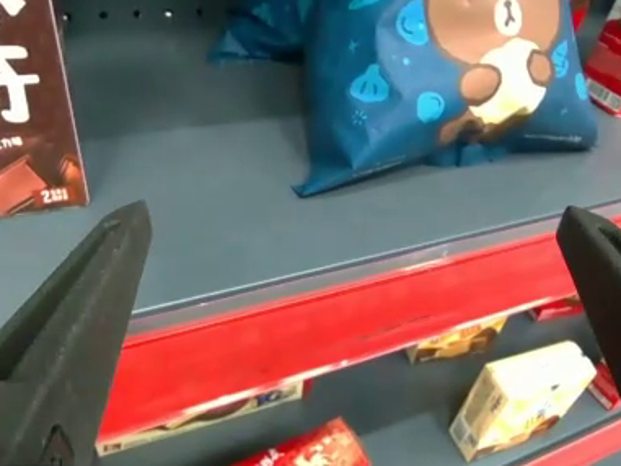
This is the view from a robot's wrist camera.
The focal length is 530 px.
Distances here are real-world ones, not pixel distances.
1. The spot at (333, 38) from the spot at (64, 246), distance?
Around 17.8 cm.
2. If I drew a straight line from the spot at (473, 318) to the spot at (88, 313), how long would it be?
Looks like 22.4 cm.
3. The spot at (64, 246) vs the spot at (199, 21), which is nearer the lens?
The spot at (64, 246) is in front.
